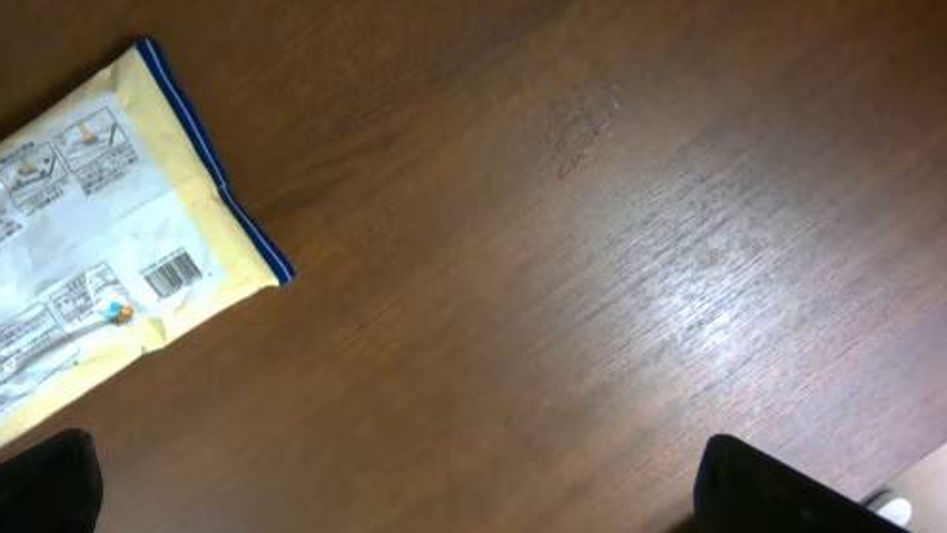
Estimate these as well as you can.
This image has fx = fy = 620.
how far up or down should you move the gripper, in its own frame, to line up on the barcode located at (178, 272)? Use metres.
Go 0.073 metres down.
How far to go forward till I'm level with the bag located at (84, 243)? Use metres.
Looks like 0.200 metres.
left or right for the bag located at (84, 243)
left
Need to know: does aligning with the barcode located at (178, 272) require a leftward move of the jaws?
yes
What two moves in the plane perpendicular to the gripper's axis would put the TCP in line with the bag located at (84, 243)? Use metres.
Move 0.153 metres left and 0.056 metres down.
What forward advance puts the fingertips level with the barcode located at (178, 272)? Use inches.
Approx. 7.9 inches.
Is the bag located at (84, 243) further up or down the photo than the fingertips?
The bag located at (84, 243) is further up in the photo.
